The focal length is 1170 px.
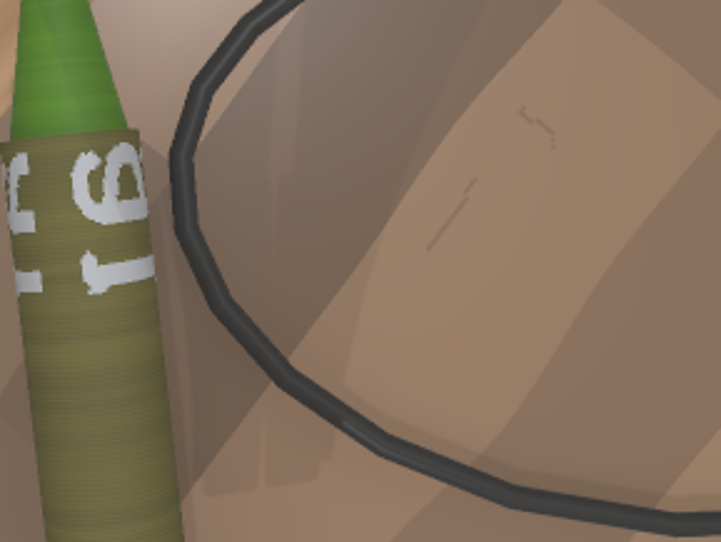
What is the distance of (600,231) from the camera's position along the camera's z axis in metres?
0.17

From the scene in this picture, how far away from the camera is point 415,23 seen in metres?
0.16

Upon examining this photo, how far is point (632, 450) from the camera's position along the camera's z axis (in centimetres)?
17.6

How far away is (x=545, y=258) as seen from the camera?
17.0 centimetres

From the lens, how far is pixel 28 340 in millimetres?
138

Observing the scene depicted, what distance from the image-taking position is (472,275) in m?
0.17

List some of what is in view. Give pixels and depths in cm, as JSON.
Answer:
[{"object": "marker", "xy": [93, 360], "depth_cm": 13.6}]
